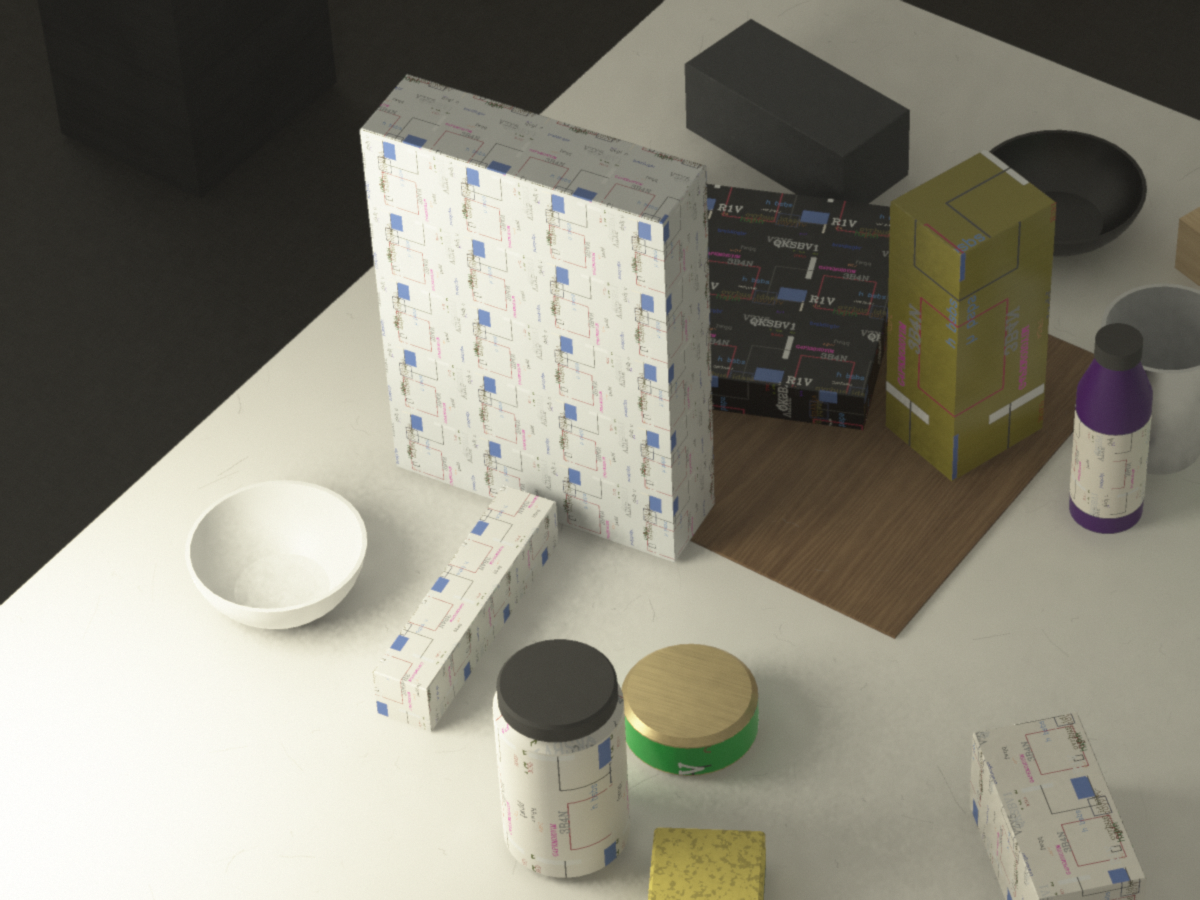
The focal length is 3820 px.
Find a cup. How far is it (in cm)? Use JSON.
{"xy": [1167, 368], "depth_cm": 252.9}
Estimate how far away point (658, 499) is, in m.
2.436
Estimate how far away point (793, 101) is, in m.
2.703
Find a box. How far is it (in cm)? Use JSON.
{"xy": [796, 117], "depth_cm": 269.1}
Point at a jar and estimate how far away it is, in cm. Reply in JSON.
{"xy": [562, 758], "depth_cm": 221.0}
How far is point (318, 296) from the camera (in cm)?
376.3
